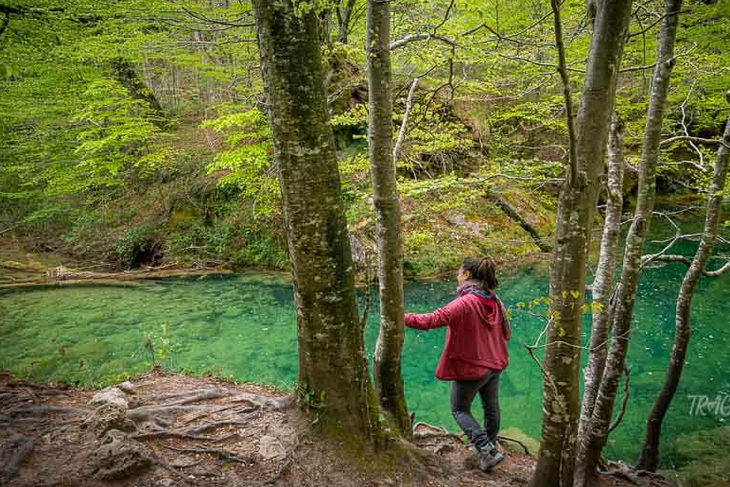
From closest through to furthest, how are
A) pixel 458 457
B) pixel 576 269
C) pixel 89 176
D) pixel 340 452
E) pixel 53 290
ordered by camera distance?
pixel 576 269 < pixel 340 452 < pixel 458 457 < pixel 53 290 < pixel 89 176

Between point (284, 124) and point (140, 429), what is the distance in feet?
9.78

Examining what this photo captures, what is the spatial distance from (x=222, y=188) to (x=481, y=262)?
12638mm

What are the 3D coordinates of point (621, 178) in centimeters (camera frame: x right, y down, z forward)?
(260, -66, 378)

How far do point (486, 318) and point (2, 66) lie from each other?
4.06 metres

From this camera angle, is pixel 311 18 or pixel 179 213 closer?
pixel 311 18

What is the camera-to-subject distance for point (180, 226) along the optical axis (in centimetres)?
1491

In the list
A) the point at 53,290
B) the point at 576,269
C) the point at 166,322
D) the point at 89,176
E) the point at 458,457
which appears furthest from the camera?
the point at 89,176

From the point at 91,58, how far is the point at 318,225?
36.1 feet

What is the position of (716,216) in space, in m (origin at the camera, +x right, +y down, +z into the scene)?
(3.64, -0.28, 3.80)

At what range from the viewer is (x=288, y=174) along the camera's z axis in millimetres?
3040

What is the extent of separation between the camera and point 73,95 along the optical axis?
1185cm

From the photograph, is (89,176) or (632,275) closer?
(632,275)

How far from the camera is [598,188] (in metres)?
2.43

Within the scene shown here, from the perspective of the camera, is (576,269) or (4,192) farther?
(4,192)

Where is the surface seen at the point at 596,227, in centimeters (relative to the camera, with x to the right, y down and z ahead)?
(888, -62, 1451)

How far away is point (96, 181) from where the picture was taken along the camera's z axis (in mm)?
14550

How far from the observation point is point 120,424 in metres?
3.71

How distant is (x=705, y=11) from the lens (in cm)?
564

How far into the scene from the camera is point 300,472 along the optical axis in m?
3.32

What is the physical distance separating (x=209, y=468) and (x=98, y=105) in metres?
11.6

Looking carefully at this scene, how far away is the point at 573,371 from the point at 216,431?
3.16 metres

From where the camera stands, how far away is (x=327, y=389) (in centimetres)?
345
